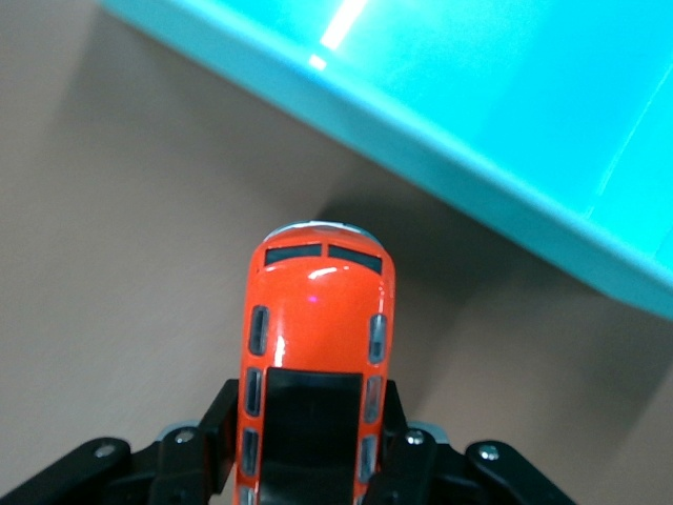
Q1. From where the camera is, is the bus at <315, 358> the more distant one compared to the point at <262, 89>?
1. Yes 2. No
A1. 2.

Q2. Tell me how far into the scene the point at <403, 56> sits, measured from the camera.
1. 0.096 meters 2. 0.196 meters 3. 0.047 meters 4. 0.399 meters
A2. 2.

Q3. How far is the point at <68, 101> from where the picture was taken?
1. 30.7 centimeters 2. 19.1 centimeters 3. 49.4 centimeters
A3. 2.

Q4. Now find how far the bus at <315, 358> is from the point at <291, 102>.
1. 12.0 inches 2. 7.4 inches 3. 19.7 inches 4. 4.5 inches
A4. 4.

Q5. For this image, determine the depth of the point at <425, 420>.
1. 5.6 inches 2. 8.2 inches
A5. 2.

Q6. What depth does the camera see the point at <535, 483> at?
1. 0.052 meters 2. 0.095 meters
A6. 2.

